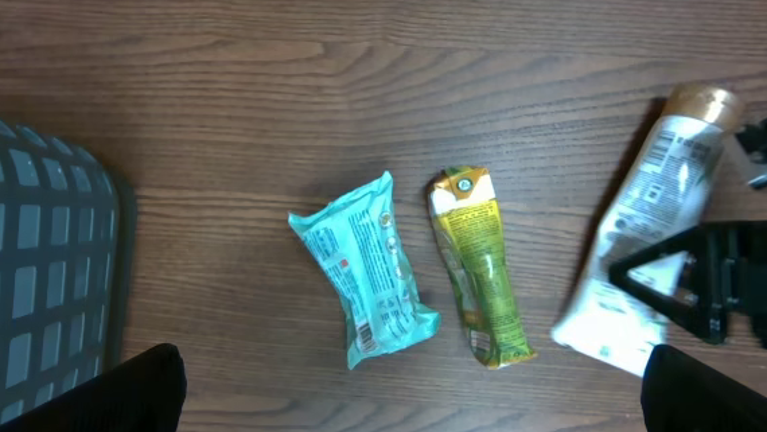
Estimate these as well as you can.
Q: Pulling the grey basket at column 51, row 205 toward the side edge of the photo it's closest to: right or left?
A: left
Q: Once the photo is flipped top to bottom, which side of the frame holds the grey basket at column 51, row 205, left or right?
A: left
